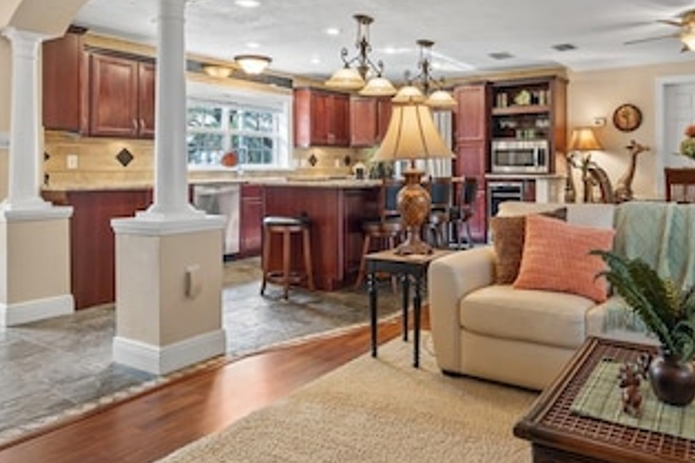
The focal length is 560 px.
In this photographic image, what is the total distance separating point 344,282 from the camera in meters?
5.19

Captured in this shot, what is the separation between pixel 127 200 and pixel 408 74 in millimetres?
4253

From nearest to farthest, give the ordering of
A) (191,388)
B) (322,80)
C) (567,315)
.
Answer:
1. (567,315)
2. (191,388)
3. (322,80)

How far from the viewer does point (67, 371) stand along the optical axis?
340 centimetres

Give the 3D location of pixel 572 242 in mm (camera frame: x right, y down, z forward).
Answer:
(1194, 48, 2850)

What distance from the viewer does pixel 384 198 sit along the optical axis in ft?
16.4

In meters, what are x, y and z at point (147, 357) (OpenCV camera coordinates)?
(-1.05, 0.65, 3.29)

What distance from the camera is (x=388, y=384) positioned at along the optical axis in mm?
2961

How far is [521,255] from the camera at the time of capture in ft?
10.0

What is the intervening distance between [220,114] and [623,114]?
521 cm

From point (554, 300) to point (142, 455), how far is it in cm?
188

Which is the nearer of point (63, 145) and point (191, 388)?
point (191, 388)

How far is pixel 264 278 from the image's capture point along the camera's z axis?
17.0 feet

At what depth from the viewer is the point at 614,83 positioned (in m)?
6.78

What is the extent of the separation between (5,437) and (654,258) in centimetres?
312

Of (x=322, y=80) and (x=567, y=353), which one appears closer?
(x=567, y=353)

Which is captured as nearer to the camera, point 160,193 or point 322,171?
point 160,193

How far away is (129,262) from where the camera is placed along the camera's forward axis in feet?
10.9

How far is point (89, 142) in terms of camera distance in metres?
5.85

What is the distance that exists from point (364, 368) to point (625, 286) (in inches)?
76.5

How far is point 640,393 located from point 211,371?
2387 mm

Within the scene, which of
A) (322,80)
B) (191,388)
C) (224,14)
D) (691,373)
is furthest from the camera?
(322,80)

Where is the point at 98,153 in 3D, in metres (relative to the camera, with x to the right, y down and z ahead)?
(-2.47, -0.84, 5.94)
